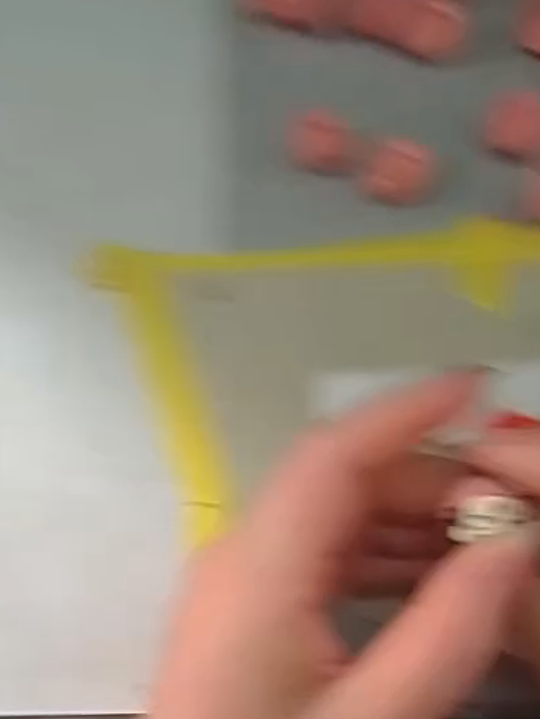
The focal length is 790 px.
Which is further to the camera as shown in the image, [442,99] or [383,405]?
[442,99]

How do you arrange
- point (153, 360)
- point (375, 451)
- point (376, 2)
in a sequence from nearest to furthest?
point (375, 451) → point (153, 360) → point (376, 2)

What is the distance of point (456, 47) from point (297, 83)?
5.4 centimetres

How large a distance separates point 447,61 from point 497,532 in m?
0.17

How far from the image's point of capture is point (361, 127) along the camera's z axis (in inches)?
11.16

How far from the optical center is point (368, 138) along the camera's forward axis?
28.3 cm

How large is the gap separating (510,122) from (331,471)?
15.2 cm

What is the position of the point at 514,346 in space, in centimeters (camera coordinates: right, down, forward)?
(7.9, -0.3, 26.9)

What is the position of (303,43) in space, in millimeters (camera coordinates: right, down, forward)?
(10, -106, 290)

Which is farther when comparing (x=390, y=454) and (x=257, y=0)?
(x=257, y=0)

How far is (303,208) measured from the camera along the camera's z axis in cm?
28.6

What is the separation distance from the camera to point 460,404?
7.84 inches

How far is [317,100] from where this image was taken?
0.29m

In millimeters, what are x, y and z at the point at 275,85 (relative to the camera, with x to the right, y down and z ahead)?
(1, -93, 289)

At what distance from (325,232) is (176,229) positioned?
0.05 metres

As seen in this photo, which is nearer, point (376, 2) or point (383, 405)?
point (383, 405)

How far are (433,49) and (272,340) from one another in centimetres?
11.5

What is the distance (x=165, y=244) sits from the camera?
28.6 cm

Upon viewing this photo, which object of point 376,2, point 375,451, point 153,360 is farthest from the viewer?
point 376,2

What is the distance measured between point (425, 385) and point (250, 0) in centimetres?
17.3

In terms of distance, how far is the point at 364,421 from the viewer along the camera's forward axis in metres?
0.19

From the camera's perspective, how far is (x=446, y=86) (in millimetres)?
282

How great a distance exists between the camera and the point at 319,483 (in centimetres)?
18.6
